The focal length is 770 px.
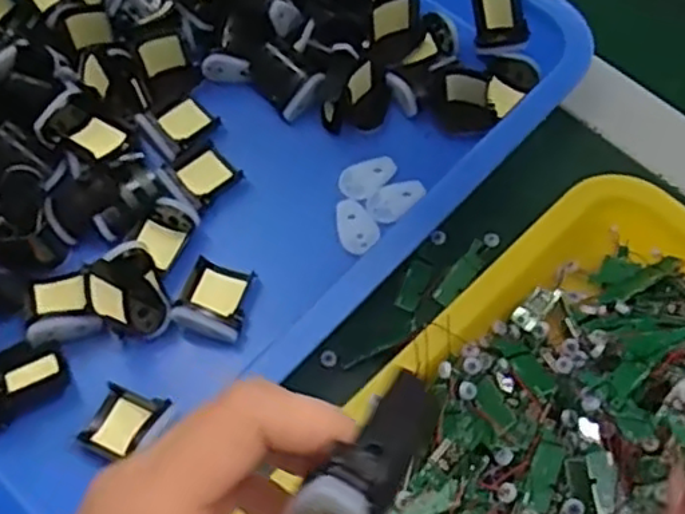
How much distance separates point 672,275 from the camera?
40.1 cm

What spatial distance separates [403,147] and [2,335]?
245 mm

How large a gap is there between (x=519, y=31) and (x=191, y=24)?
0.207 meters

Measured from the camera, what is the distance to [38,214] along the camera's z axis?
0.434 metres

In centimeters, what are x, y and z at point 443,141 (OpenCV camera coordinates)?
(6.1, -7.0, 46.7)

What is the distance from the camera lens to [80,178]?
442 mm

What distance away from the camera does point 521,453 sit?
0.344 meters

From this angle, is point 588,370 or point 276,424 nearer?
point 276,424

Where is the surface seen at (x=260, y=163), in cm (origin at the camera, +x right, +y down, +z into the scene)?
(-5.0, -5.7, 47.3)

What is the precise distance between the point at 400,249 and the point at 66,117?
20.9cm

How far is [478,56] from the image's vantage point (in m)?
0.493

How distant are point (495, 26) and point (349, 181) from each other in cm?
14.5

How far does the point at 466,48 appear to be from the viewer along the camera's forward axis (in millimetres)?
495

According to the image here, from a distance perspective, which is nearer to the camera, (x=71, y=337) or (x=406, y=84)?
(x=71, y=337)

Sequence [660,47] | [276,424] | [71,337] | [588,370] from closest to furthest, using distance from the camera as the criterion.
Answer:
1. [276,424]
2. [588,370]
3. [71,337]
4. [660,47]

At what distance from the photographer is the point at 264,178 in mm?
468

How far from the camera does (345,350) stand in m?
0.411

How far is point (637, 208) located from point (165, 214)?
0.855 feet

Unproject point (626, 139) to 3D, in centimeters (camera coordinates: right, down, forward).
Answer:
(17.5, -7.2, 46.7)

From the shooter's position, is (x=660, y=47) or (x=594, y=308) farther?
(x=660, y=47)

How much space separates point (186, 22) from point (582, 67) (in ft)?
0.809

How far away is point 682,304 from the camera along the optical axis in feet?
1.281

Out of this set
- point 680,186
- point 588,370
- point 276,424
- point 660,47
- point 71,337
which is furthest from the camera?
point 660,47
